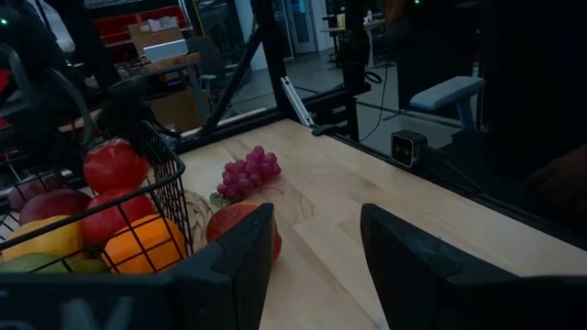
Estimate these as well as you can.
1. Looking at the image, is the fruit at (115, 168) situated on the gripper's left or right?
left
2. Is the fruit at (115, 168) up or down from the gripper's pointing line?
down
